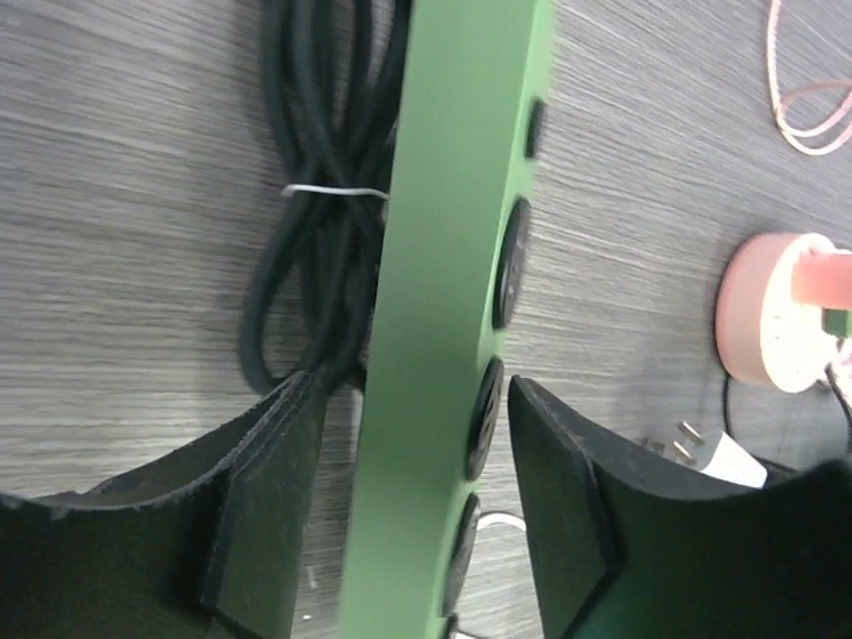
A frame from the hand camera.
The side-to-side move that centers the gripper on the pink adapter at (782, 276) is 8.3 inches to the right.
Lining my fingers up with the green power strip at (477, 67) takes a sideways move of 0.5 inches to the right.
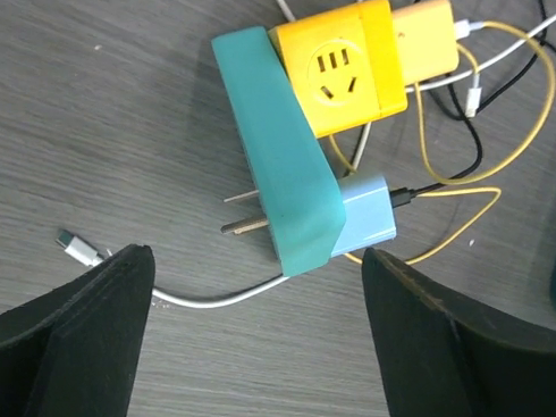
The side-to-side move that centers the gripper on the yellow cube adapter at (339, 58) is 1.6 inches to the right.
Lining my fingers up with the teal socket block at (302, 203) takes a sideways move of 0.7 inches to the right.
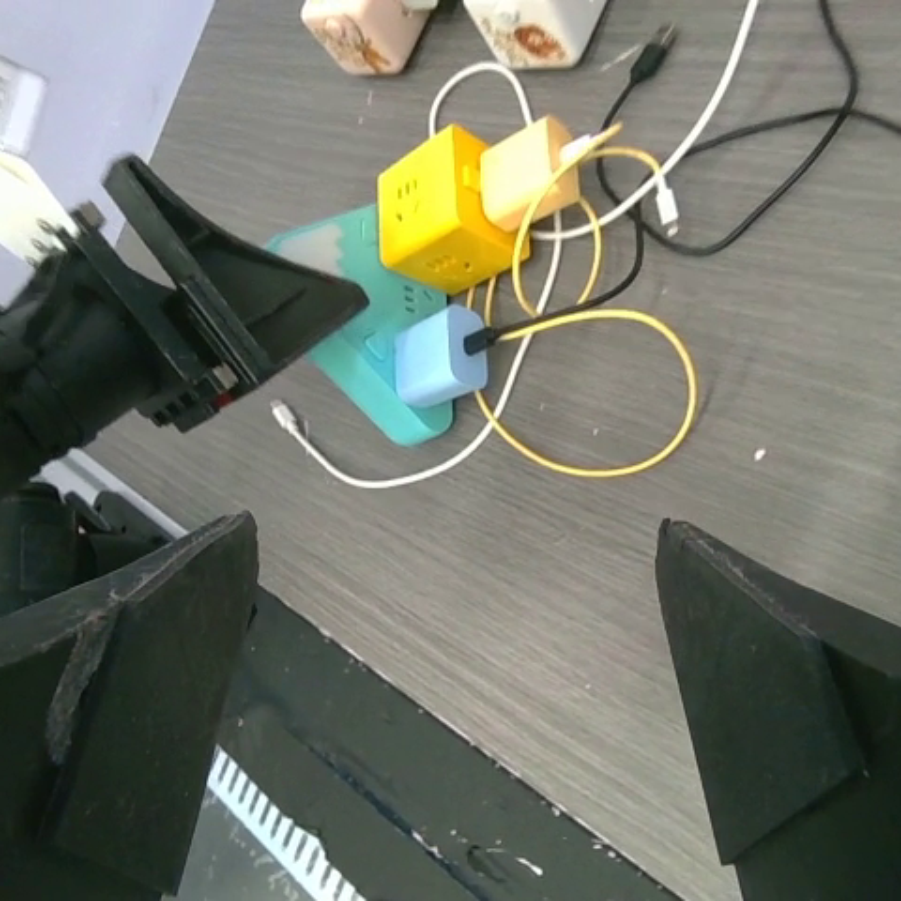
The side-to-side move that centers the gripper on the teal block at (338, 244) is 2.6 inches to the left.
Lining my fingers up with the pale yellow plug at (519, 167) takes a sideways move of 1.1 inches to the right.
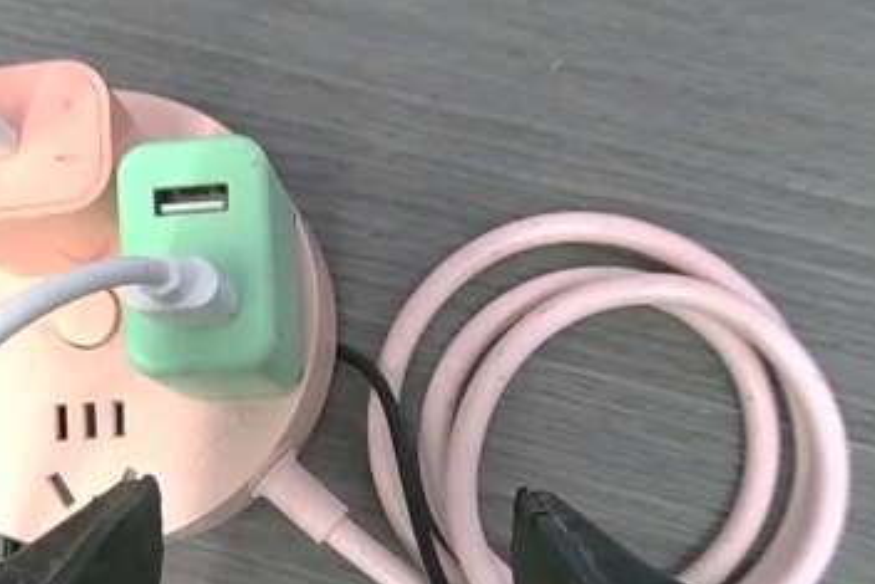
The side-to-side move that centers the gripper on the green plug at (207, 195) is 0.8 inches to the left.
